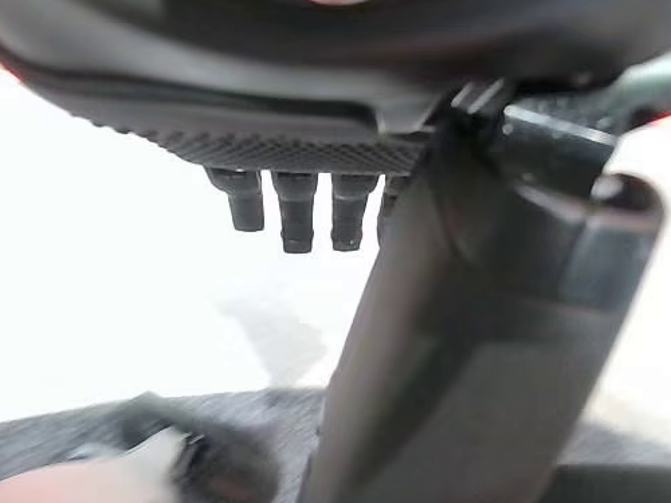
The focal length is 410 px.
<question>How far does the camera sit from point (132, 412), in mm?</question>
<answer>About 428 millimetres.</answer>
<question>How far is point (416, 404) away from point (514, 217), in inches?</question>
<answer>About 1.2 inches.</answer>
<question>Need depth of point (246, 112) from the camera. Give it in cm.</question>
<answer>About 6.1 centimetres.</answer>
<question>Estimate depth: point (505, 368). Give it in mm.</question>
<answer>About 55 millimetres.</answer>
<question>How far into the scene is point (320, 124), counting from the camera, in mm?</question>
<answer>About 63 millimetres.</answer>
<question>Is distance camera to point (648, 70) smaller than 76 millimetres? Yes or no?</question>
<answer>Yes.</answer>
